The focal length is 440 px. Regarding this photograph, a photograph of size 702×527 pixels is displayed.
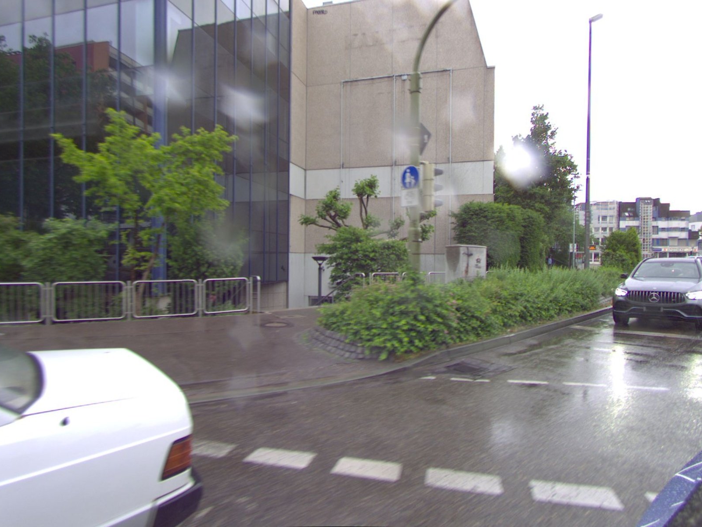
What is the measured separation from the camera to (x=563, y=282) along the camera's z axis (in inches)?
446

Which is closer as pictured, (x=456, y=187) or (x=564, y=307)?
(x=564, y=307)

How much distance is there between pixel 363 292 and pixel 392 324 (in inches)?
46.6

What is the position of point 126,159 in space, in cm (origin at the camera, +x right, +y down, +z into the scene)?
(-478, -212, 912)

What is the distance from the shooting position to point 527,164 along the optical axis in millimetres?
32524

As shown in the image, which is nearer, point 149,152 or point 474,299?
point 474,299

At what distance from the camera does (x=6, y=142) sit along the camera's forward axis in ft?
50.2

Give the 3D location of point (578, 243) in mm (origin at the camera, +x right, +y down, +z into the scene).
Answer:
(28281, -2418, 54857)

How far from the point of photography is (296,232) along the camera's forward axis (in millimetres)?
23875

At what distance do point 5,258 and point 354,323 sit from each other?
7734 millimetres

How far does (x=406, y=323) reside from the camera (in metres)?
6.79

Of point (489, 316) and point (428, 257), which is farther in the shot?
point (428, 257)

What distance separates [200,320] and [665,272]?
12.4 meters

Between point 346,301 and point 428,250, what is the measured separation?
16.0 m

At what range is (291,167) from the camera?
2328 cm

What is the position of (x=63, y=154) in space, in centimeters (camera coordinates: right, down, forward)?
(-573, -208, 853)

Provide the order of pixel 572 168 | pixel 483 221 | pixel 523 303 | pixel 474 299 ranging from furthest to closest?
pixel 572 168, pixel 483 221, pixel 523 303, pixel 474 299

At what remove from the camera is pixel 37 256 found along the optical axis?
9.09 metres

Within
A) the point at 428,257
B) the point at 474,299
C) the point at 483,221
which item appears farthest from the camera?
the point at 428,257

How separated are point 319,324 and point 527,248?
57.3 feet

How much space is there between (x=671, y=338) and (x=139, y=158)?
1145cm

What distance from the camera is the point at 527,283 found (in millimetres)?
10481

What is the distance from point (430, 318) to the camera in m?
7.15
